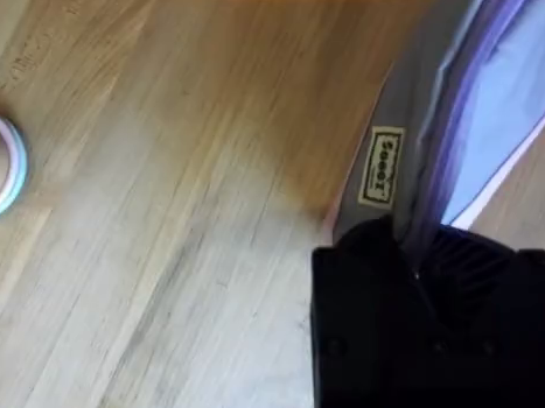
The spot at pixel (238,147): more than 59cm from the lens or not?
No
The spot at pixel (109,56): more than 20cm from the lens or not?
Yes
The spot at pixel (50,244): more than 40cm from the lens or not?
No
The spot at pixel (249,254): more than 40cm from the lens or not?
No
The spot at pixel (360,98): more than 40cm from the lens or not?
No
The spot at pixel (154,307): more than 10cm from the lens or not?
Yes
